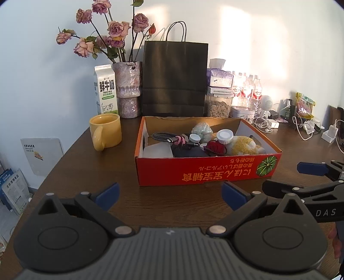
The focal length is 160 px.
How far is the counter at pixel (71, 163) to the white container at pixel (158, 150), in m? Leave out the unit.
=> 0.24
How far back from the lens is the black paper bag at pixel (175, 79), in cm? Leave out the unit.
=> 60
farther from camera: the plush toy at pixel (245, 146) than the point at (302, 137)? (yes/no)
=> No
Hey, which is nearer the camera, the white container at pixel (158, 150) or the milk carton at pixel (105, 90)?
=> white container
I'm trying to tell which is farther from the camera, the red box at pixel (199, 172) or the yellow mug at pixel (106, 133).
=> yellow mug
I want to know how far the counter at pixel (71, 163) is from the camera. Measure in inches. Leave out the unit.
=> 15
